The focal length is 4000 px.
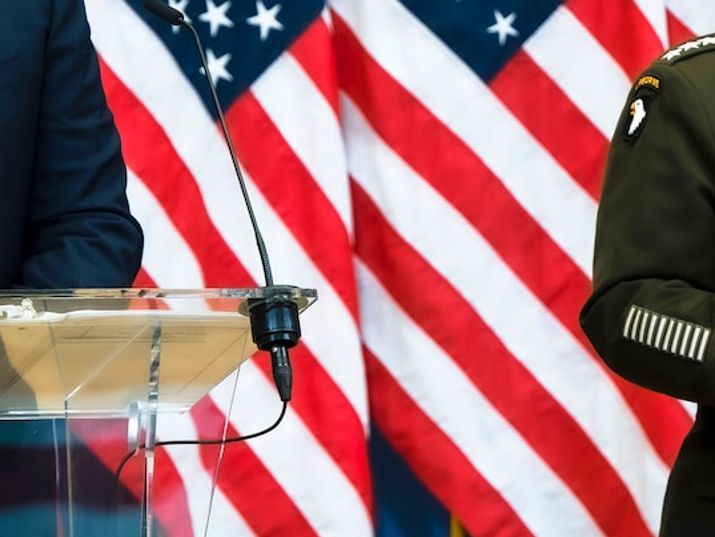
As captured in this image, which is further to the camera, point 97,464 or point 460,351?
point 460,351

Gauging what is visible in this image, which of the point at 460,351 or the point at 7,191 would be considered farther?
the point at 460,351

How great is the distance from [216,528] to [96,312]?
4.11m

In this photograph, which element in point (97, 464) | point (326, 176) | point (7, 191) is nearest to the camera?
point (97, 464)

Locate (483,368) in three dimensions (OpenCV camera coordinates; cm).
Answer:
(24, 19, 745)

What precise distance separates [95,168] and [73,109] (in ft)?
0.28

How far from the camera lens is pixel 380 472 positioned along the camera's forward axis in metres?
7.82

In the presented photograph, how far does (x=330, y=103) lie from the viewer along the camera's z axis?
7444 millimetres

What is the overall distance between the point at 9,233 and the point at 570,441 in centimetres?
333

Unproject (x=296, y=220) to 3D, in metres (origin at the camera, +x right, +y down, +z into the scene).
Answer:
(-0.11, -0.09, 7.40)

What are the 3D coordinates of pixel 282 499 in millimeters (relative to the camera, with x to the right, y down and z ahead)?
(-135, 416, 7242)

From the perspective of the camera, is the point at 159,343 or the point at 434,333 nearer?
the point at 159,343

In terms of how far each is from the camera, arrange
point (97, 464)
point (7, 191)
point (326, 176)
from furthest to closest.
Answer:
point (326, 176) > point (7, 191) > point (97, 464)

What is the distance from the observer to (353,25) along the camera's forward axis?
760cm

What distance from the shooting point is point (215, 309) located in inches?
129

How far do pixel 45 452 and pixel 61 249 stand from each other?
974 mm

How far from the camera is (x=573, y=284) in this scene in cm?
747

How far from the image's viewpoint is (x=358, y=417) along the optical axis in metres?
7.28

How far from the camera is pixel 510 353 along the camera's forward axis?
293 inches

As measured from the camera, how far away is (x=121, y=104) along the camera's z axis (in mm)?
7339

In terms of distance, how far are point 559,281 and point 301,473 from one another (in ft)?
2.07

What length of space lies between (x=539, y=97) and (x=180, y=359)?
432 centimetres

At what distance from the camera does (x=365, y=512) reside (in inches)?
287
